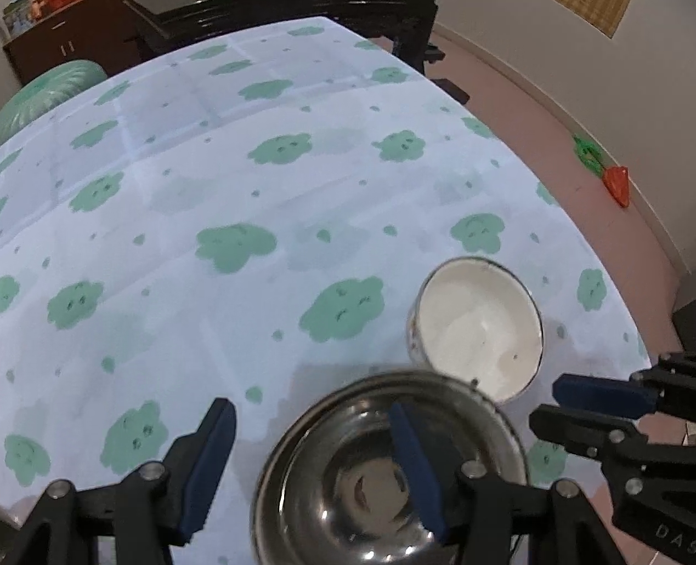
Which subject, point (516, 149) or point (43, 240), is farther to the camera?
point (516, 149)

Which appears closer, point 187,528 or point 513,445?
point 187,528

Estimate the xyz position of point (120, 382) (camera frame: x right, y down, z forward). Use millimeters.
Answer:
(-170, 72, 202)

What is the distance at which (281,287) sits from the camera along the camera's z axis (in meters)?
0.26

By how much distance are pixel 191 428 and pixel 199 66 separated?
494 millimetres

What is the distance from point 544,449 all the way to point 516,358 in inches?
3.48

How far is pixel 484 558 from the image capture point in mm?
46

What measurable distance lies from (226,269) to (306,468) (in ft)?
0.55

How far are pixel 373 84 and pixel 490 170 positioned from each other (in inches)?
7.67

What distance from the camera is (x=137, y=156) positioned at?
301 mm

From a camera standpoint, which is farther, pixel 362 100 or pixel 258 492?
pixel 362 100

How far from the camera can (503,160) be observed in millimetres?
369

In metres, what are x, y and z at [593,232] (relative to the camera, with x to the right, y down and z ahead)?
(1.475, -0.342, 1.605)

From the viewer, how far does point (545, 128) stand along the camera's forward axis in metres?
2.04

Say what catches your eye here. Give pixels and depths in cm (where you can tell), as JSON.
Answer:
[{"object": "white enamel bowl", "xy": [480, 323], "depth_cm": 26.7}, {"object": "large steel bowl", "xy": [376, 500]}, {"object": "table", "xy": [211, 192], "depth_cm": 28.8}, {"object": "green cushion", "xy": [46, 93]}]

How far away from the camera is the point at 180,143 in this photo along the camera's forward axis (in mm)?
314

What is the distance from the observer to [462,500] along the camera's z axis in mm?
68

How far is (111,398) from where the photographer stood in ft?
0.64
